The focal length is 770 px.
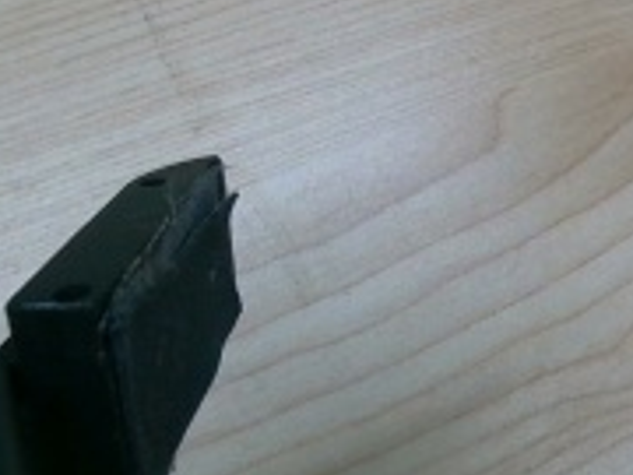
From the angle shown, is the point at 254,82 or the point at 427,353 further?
the point at 254,82

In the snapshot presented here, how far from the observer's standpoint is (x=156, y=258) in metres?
0.086

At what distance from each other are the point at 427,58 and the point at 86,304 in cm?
13.3

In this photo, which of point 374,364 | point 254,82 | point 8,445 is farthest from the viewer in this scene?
point 254,82

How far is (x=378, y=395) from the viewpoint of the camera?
0.505ft

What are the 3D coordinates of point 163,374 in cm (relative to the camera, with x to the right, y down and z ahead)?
(-1.6, 1.5, 8.7)

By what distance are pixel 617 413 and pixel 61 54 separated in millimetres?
148

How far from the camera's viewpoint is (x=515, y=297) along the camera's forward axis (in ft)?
0.533

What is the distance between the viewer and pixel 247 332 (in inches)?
6.28

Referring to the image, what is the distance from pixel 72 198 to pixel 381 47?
0.080 m

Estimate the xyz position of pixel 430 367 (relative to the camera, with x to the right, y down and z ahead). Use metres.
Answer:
(0.024, 0.027, 0.156)

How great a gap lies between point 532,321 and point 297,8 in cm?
9.7

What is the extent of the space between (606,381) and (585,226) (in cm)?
3.6

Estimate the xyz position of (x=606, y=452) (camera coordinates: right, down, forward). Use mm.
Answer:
(59, 44, 149)

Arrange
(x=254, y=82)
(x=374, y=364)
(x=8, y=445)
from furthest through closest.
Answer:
(x=254, y=82) → (x=374, y=364) → (x=8, y=445)

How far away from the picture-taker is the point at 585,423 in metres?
0.151

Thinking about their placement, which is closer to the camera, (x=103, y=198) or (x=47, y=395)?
(x=47, y=395)

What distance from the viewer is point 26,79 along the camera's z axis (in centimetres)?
18.3

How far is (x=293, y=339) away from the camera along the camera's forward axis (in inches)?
6.25

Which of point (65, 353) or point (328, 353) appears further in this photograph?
point (328, 353)

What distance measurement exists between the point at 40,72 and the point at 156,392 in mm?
122

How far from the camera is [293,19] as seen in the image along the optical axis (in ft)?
0.629

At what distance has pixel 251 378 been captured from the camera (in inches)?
6.13
